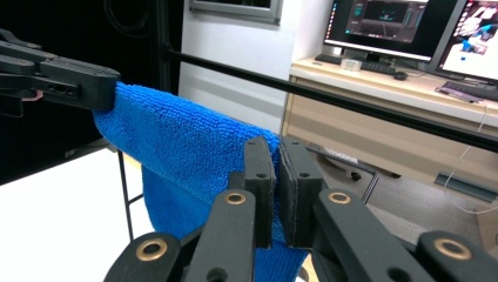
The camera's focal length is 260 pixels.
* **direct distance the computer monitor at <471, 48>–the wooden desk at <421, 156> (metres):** 0.580
